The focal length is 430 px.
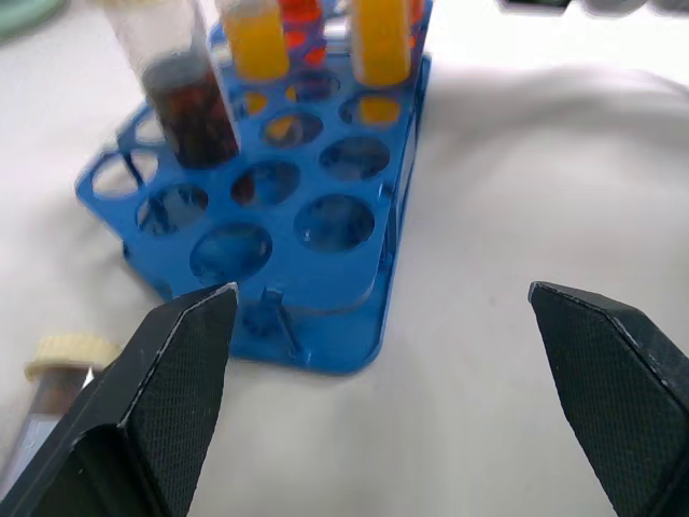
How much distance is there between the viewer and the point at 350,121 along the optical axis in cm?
19.9

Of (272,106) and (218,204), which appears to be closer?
(218,204)

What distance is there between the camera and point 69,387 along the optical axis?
139mm

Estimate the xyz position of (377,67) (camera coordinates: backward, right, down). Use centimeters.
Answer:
(-20.1, 1.5, -9.2)

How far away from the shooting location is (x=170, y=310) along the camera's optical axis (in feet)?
0.249

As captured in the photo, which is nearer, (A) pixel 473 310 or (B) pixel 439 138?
(A) pixel 473 310

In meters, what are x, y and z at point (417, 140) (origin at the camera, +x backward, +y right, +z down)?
(-0.245, 0.041, -0.069)

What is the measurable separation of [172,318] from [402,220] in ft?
0.485

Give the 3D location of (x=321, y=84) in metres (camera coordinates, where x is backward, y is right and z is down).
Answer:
(-0.218, -0.013, -0.090)

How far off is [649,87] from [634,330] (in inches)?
10.29

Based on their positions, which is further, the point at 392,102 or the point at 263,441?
the point at 392,102

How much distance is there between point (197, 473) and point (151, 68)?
130 mm

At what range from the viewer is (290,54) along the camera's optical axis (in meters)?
0.235

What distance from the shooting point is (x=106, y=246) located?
216 millimetres

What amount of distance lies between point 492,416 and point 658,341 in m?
0.088

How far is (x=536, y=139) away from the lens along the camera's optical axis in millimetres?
237

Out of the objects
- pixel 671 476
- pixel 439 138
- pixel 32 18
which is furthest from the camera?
pixel 32 18

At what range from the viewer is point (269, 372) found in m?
0.165

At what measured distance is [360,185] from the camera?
0.530 feet

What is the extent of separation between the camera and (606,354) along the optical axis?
0.241 ft

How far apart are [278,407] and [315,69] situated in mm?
168

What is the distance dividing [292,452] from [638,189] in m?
0.200

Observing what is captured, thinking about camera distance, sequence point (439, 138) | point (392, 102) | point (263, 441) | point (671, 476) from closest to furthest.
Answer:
point (671, 476) → point (263, 441) → point (392, 102) → point (439, 138)
